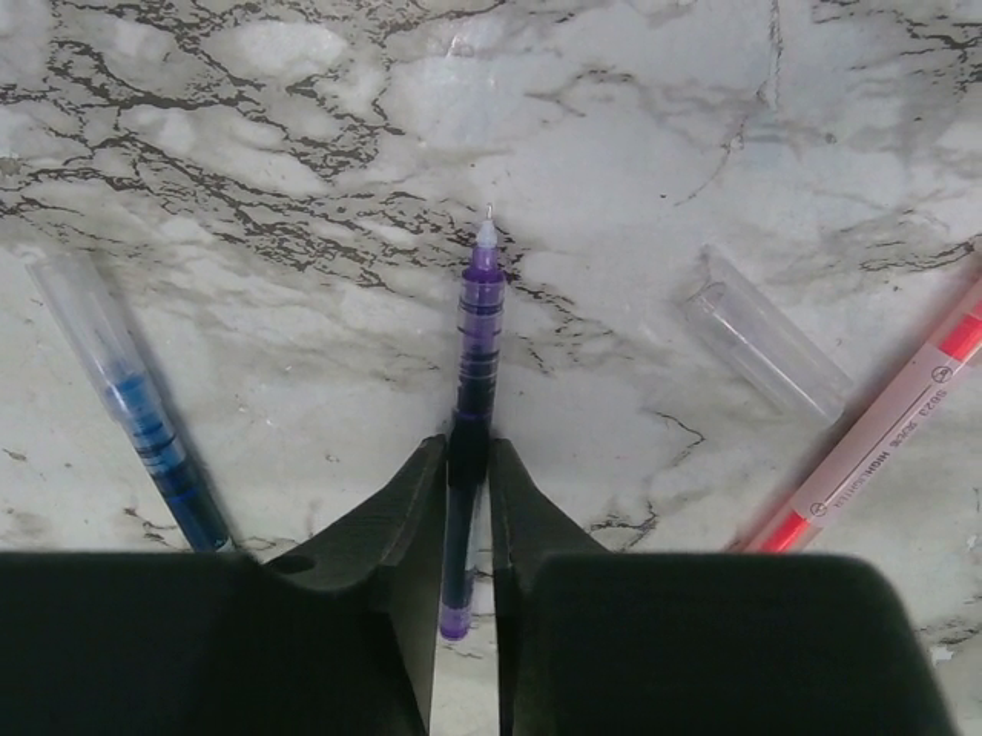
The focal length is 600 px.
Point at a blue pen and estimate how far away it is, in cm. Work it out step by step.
Position in the image: (83, 307)
Edge pixels: (113, 417), (157, 392)
Apparent size = √((157 − 113)² + (417 − 392)²) = 51 px
Real size ≈ 1.2 cm
Depth = focal length × real size / apparent size = 600 × 1.2 / 51 = 14.1 cm
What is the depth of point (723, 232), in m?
0.123
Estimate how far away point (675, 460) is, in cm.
14.9
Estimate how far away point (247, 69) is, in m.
0.115
